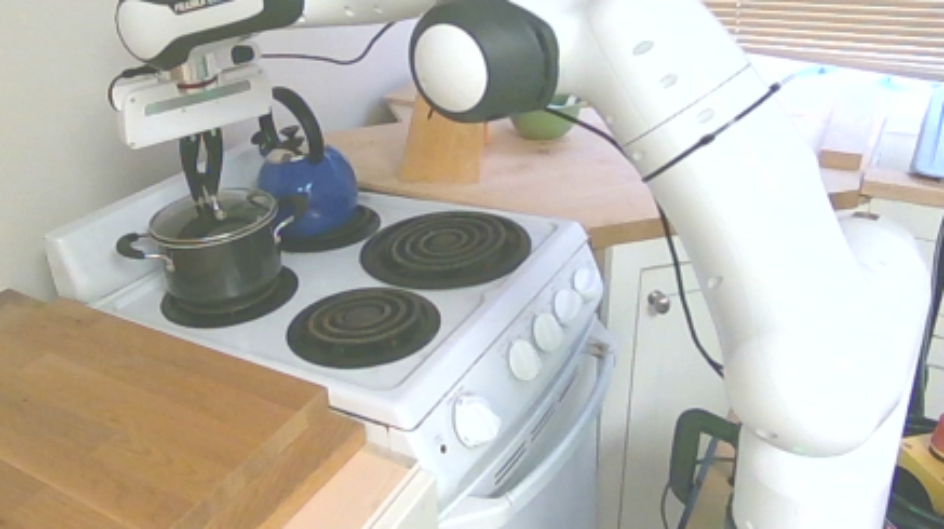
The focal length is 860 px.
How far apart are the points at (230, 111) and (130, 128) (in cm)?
12.9
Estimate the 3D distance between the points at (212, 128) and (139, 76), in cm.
11.8
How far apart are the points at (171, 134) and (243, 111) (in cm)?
9.8
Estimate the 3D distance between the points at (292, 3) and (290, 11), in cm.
0.9
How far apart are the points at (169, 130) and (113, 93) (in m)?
0.081
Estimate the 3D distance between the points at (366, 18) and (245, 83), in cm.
34.4
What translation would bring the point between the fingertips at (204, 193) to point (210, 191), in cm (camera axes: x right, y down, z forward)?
1.0, -0.3, -1.0
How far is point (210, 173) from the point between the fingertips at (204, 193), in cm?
3.4
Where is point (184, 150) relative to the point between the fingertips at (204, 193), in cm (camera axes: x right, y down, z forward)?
-1.5, -5.3, -5.3
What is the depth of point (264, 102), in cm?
111.8
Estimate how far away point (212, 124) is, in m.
1.094
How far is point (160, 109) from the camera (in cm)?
105.3
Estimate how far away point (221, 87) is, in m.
1.083
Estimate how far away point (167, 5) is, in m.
0.850
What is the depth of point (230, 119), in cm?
110.4
